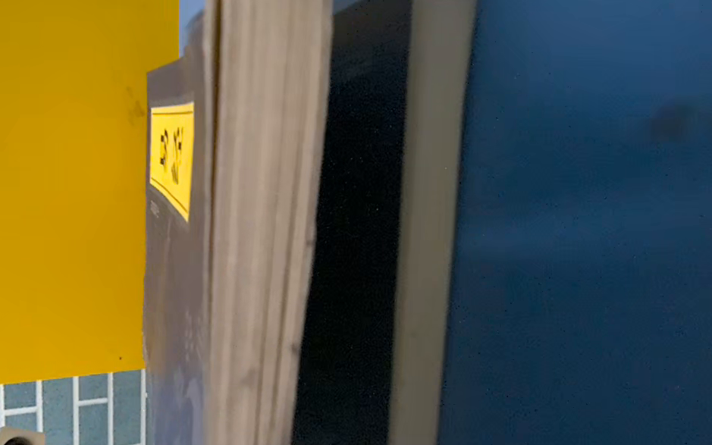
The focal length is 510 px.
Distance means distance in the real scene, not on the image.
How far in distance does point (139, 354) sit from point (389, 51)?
8.24 inches

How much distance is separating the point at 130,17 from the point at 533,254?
0.211 metres

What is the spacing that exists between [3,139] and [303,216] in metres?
0.194

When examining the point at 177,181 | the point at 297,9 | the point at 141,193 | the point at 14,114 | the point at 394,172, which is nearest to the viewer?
the point at 297,9

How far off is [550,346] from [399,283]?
0.023 metres

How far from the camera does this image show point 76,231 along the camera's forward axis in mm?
219

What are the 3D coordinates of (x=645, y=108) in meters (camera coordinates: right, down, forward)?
(0.034, -0.013, 0.076)

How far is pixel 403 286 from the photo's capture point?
0.094m

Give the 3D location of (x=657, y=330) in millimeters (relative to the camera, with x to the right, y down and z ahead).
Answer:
(36, 13, 75)

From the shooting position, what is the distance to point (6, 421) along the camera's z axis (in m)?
0.485

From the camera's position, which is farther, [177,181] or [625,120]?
[177,181]

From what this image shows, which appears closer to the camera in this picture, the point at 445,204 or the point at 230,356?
the point at 230,356

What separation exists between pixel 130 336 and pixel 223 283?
20.3 cm

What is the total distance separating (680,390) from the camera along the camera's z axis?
0.240 ft

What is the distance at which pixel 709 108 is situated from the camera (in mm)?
71

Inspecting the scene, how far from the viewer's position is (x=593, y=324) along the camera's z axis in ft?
0.267

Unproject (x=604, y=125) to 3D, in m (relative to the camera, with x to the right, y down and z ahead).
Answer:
(0.031, -0.012, 0.080)

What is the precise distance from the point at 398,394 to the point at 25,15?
0.213 meters

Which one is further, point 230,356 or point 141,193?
point 141,193

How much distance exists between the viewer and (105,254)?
228 millimetres

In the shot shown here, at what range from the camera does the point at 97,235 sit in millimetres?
225

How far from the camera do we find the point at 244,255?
68 mm

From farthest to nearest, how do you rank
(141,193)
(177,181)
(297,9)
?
(141,193), (177,181), (297,9)
